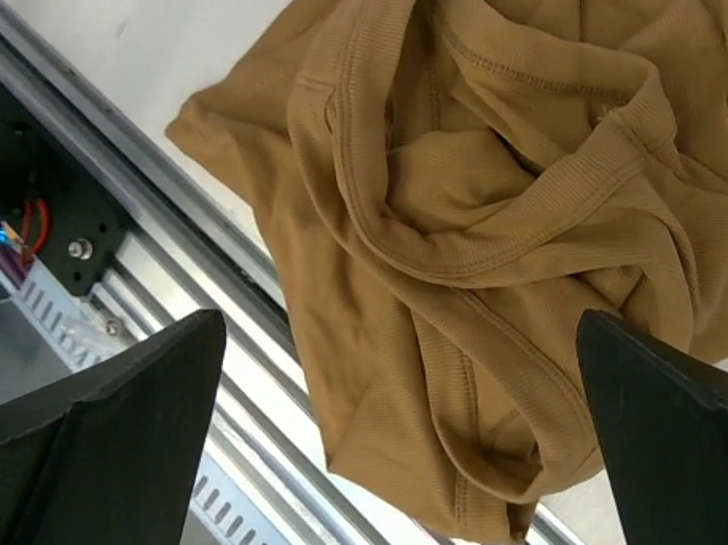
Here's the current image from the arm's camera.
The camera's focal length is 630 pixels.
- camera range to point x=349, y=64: 25.3 cm.
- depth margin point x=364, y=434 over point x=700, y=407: 23.3 cm.
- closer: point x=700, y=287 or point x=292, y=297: Point x=700, y=287.
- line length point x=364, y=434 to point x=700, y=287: 17.3 cm.
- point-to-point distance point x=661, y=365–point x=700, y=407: 1.6 cm.
